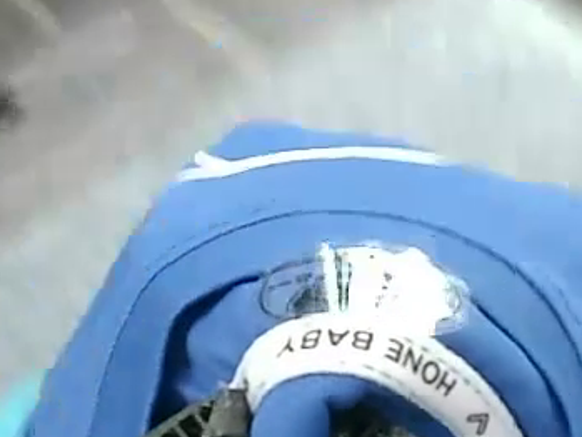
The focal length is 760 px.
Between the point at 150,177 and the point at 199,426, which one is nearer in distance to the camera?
the point at 199,426

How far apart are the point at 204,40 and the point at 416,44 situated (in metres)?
1.126

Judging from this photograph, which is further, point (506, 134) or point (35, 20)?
point (35, 20)

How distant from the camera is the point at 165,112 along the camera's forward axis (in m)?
1.427

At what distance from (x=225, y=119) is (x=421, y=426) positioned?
0.335m

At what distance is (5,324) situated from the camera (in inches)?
14.71

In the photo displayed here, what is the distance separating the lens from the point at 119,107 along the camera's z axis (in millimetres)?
1440

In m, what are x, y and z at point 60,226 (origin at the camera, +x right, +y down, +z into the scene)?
(-0.121, 0.004, 0.404)

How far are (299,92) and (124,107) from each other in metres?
1.052

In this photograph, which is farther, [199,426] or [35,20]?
[35,20]

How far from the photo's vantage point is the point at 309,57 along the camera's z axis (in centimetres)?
45.7

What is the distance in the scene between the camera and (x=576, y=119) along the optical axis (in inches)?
16.67

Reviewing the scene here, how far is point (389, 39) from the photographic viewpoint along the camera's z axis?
462mm

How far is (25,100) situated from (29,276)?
45.71 inches

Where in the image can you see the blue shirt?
(529, 341)

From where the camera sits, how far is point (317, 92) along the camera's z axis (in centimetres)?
44.3

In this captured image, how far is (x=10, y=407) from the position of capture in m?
0.299

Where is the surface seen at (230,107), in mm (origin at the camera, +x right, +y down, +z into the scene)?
(-34, -63, 440)
